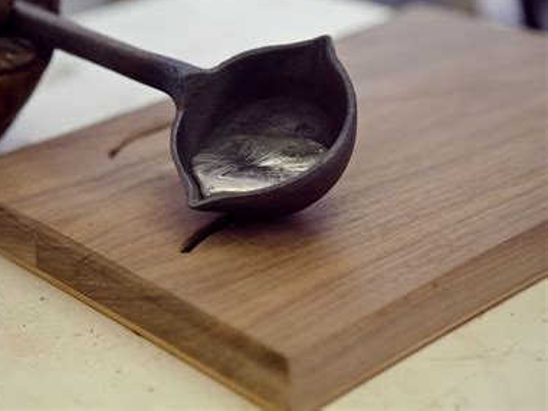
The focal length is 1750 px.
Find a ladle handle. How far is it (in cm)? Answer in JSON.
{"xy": [101, 49], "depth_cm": 83.9}
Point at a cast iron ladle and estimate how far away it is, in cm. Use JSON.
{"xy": [232, 104], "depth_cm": 81.4}
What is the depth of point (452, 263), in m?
0.750
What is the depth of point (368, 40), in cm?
102.7
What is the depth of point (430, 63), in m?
0.983
